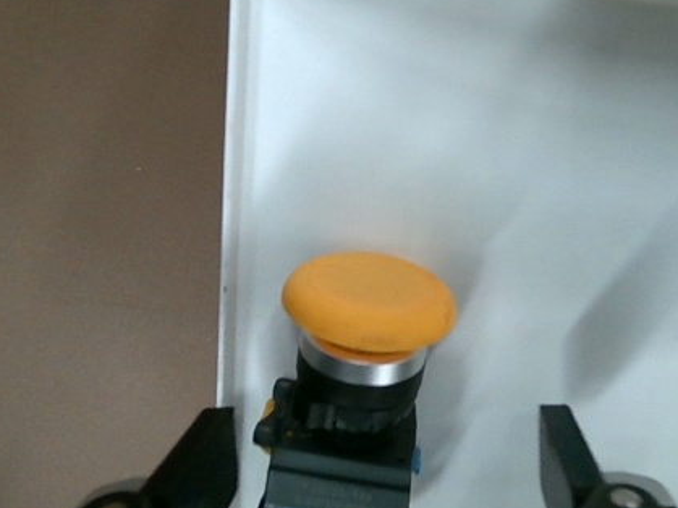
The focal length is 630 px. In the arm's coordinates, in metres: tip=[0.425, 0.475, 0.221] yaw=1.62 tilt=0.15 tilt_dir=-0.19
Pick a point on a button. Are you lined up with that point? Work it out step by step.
Button: at (355, 408)
Going straight down, the gripper lands at: (386, 426)
Offset right in the picture ≈ -0.005 m
Offset up in the picture ≈ 0.019 m
Picture right, in the arm's axes = (cos(yaw), sin(yaw)) = (cos(1.62), sin(1.62)) = (-0.049, 0.999)
Picture up, in the arm's axes = (-sin(yaw), cos(yaw)) = (-0.999, -0.049)
Move = offset right × picture right + offset up × picture up = -0.005 × (-0.049, 0.999) + 0.019 × (-0.999, -0.049) = (-0.019, -0.006) m
Goal = tip + move = (0.425, 0.475) + (-0.019, -0.006) = (0.406, 0.469) m
Length of the move = √((-0.019)² + (-0.006)²) = 0.01992 m
Lined up (within 0.02 m)? 0.01992 < 0.02, so yes
